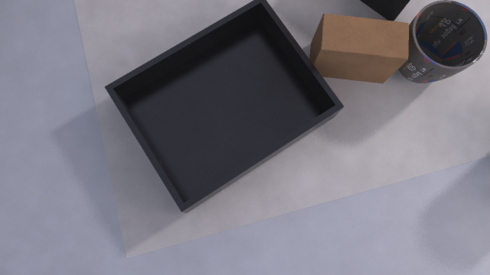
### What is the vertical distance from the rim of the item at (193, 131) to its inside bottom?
4.1 cm

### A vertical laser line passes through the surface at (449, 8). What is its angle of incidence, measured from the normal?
89°

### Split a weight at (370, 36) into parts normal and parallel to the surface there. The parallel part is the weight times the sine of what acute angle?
0°

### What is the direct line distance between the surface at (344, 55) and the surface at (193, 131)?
20.4 cm

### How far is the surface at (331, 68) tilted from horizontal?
90°

